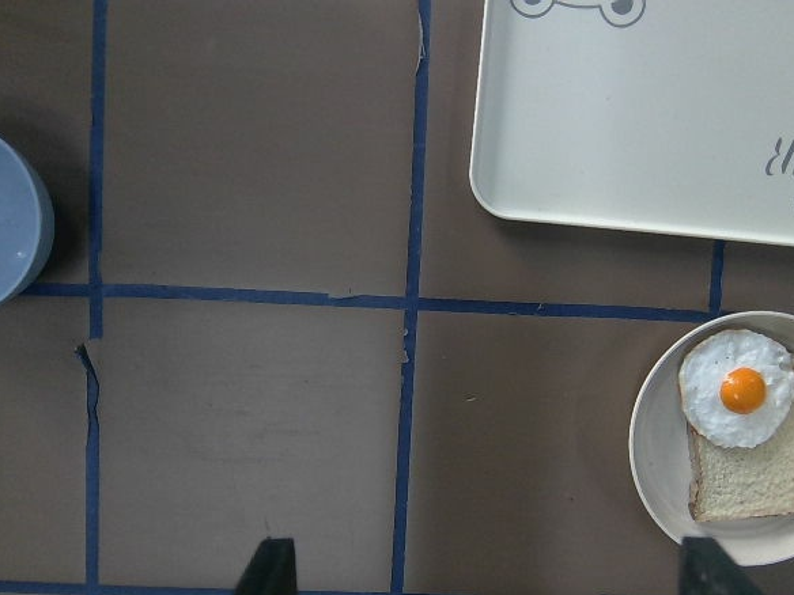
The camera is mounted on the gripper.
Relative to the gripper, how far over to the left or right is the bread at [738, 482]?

Best guess: 228 millimeters right.

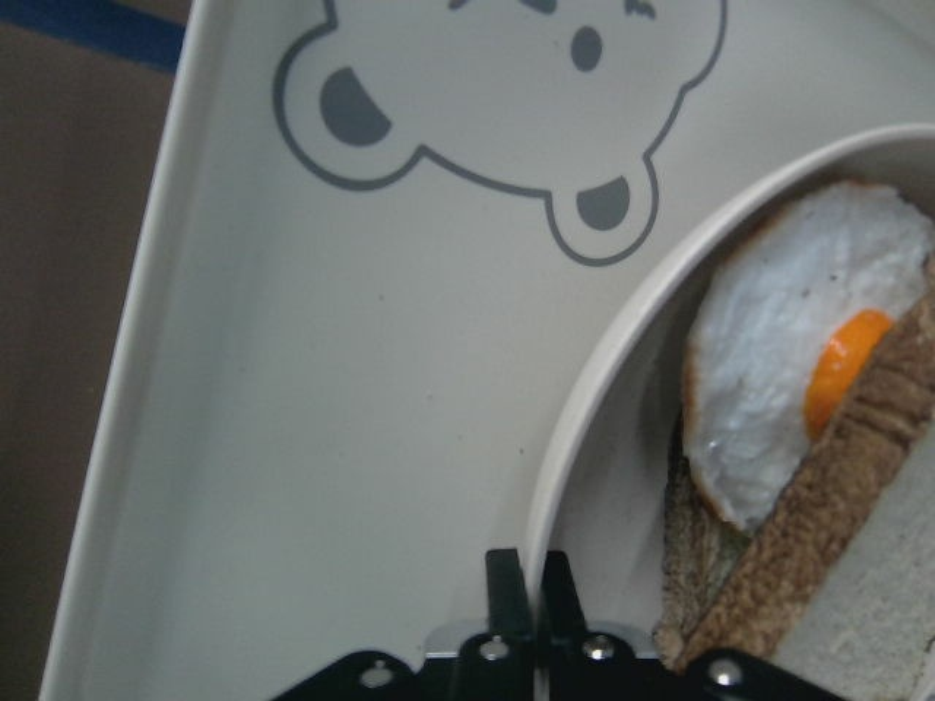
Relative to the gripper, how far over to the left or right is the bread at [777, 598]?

Best guess: 53 millimeters right.

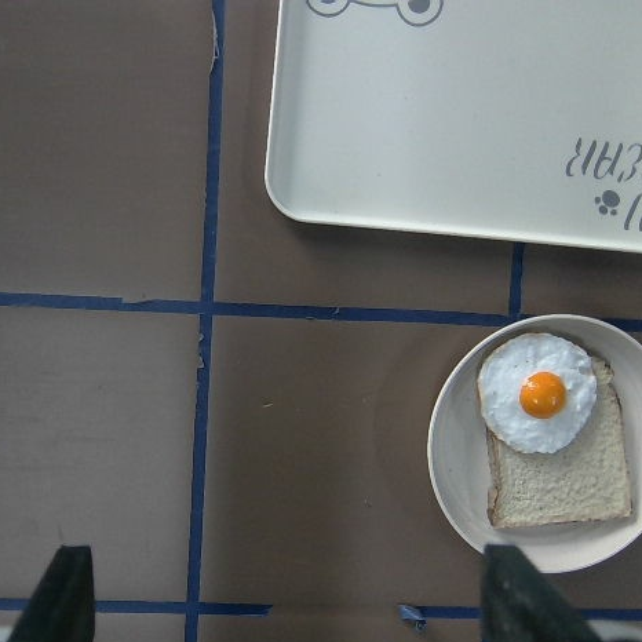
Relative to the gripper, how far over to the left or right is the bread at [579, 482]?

Best guess: 257 millimeters right.

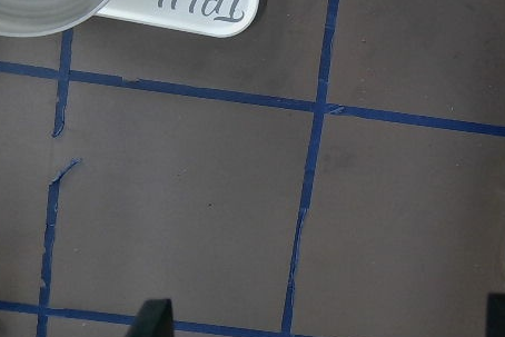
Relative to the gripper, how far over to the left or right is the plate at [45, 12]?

Best guess: 196 millimeters left.

